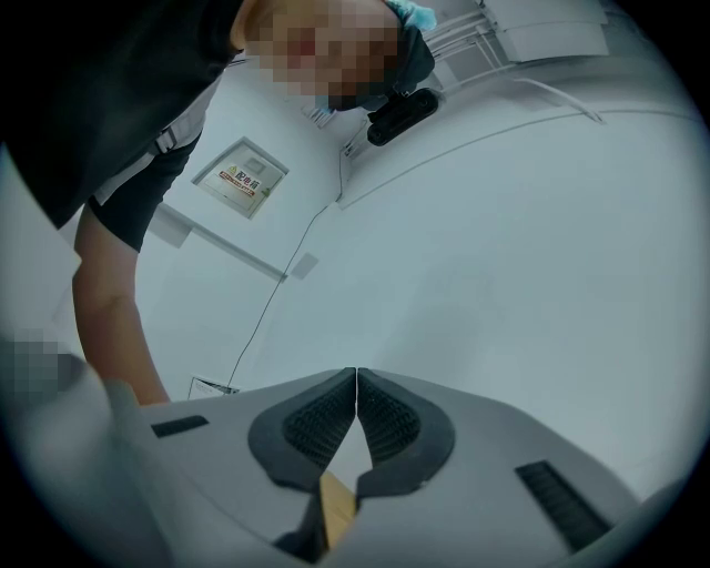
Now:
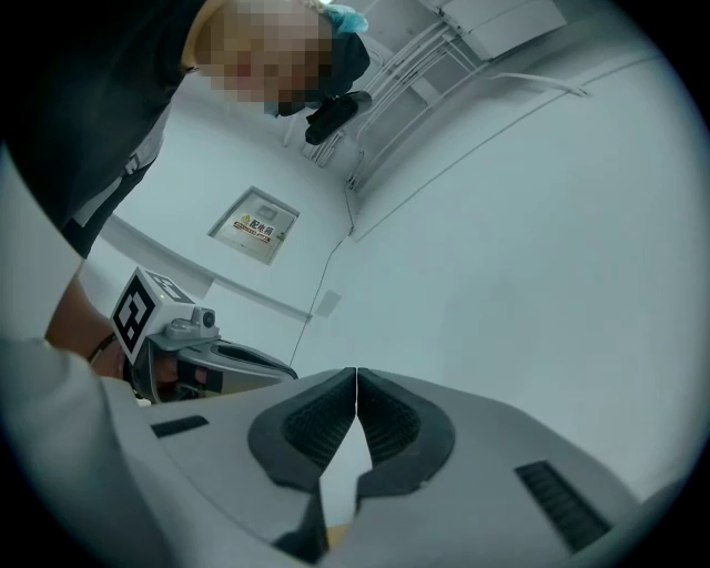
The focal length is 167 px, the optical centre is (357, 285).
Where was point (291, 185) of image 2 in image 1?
[284, 141]
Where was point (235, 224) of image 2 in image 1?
[221, 174]
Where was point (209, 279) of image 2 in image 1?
[186, 227]
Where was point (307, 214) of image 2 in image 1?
[296, 173]
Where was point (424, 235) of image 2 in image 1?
[408, 211]
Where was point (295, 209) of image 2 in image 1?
[285, 166]
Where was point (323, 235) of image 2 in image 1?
[309, 197]
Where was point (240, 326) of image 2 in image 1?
[212, 278]
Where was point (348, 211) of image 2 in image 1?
[339, 176]
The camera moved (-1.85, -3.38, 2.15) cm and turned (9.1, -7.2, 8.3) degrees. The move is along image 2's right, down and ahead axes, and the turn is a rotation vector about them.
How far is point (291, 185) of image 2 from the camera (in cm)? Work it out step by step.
Match in image 1: (284, 141)
Lens distortion: too large to triangulate
Depth ~ 131.7 cm
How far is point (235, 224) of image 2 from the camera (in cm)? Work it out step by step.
Match in image 1: (221, 174)
Lens distortion: too large to triangulate
Depth ~ 98.2 cm
